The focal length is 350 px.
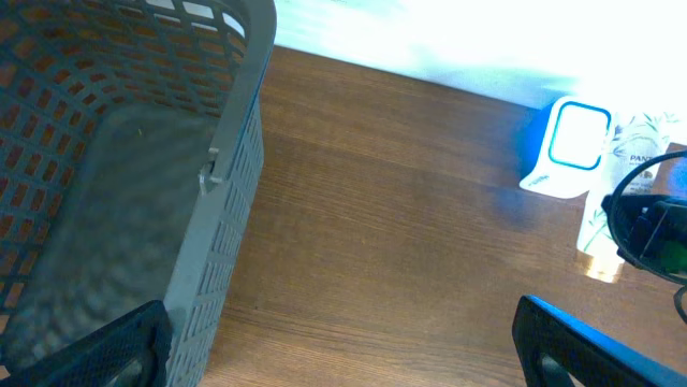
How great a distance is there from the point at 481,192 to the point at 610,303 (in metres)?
0.242

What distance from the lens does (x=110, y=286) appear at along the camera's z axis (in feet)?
1.426

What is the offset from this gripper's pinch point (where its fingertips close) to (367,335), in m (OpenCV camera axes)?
(0.031, 0.156, 0.374)

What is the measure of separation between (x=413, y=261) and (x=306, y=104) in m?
0.289

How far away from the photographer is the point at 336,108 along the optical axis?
549mm

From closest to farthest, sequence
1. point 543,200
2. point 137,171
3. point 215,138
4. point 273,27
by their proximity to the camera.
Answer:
point 215,138 → point 273,27 → point 137,171 → point 543,200

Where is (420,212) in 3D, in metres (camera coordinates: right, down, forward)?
(0.110, 0.025, 0.516)

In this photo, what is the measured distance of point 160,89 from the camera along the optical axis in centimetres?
44.9

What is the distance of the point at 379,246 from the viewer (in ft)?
1.641

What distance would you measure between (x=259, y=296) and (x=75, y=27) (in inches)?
14.45

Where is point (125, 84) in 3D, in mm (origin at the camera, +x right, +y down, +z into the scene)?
(-287, -144, 449)

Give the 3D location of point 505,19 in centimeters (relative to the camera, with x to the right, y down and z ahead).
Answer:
(19.7, -21.6, 42.7)

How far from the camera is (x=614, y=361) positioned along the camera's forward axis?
0.198 ft

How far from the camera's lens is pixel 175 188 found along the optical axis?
46.9 cm

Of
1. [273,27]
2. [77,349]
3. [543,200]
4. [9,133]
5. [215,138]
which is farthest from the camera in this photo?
[543,200]

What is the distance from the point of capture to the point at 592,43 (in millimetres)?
427

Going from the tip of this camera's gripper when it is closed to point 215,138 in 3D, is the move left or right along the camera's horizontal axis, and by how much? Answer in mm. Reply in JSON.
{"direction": "left", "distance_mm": 82}

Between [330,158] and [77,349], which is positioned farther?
[330,158]

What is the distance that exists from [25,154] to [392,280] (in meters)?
0.459

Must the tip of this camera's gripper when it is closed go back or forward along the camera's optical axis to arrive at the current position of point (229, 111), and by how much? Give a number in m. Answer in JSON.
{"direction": "forward", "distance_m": 0.131}

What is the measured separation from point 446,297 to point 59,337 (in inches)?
19.38

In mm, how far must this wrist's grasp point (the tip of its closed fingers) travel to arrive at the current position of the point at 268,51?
205

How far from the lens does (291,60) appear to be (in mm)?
566

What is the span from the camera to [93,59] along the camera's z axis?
1.306ft

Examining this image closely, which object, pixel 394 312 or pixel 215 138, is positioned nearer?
pixel 215 138

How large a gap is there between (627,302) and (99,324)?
719mm
